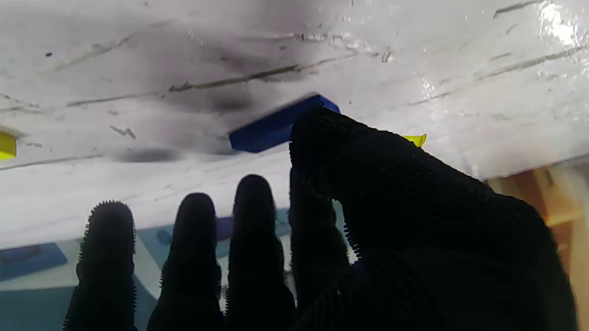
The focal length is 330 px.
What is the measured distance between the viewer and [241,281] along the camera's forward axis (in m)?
0.110

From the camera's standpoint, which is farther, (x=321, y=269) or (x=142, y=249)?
(x=142, y=249)

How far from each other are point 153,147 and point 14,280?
1.411 feet

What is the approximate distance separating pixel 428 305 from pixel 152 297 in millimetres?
529

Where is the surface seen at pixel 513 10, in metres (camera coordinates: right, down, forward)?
(0.057, -0.041, 0.090)

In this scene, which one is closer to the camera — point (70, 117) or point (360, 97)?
point (70, 117)

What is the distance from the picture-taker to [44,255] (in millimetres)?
427

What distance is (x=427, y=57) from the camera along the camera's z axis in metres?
0.106

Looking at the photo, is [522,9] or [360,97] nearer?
[522,9]

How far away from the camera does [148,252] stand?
50.5 cm

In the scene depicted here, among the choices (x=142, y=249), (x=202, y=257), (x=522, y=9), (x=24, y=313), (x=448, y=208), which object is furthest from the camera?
(x=142, y=249)

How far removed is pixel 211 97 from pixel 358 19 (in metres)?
0.049

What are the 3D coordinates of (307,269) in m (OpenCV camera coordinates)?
(0.004, 0.036, 0.116)

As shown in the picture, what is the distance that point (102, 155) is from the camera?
0.421 feet

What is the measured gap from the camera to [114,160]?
136 millimetres

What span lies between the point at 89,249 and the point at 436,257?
116 mm

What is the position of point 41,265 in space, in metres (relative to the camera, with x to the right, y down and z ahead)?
(-0.339, 0.135, 0.422)

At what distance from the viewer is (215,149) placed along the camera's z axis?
0.153 m

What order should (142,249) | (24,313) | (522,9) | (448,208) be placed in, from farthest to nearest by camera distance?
1. (142,249)
2. (24,313)
3. (522,9)
4. (448,208)

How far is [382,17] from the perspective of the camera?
0.080m

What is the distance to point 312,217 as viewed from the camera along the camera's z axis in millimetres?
119

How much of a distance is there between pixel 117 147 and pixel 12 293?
1.405 ft

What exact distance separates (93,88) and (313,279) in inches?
3.46
